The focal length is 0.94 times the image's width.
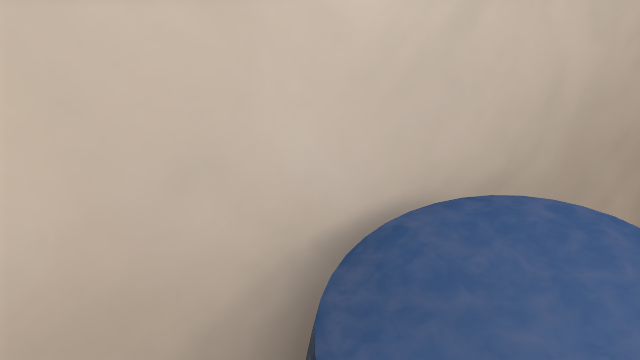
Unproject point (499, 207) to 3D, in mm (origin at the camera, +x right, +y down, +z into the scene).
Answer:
(270, 41, 907)

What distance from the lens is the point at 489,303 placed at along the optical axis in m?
0.748

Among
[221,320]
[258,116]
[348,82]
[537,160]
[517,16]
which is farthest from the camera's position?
[537,160]

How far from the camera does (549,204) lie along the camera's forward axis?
911mm

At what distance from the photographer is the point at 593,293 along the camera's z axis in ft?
2.442

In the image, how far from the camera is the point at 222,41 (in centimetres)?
72.5

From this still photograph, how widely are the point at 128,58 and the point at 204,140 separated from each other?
14.9cm

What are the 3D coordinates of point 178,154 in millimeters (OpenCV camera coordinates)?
(-178, -32, 758)

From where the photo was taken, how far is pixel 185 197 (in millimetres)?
793

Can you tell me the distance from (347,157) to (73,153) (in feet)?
1.363

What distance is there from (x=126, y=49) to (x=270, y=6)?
7.33 inches

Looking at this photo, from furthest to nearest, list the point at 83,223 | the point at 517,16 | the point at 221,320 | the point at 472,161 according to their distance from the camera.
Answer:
the point at 472,161
the point at 517,16
the point at 221,320
the point at 83,223

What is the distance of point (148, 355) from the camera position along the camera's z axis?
2.874 ft

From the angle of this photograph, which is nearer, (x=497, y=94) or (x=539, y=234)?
(x=539, y=234)

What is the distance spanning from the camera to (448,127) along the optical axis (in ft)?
3.476

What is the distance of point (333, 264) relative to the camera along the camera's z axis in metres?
1.037

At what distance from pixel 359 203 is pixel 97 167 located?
450mm

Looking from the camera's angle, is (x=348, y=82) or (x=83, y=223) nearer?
(x=83, y=223)

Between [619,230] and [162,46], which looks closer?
[162,46]

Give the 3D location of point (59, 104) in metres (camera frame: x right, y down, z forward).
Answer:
(-0.278, -0.081, 0.643)

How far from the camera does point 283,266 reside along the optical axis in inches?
37.95

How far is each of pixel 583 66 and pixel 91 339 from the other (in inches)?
41.33

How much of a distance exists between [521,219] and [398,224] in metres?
0.177
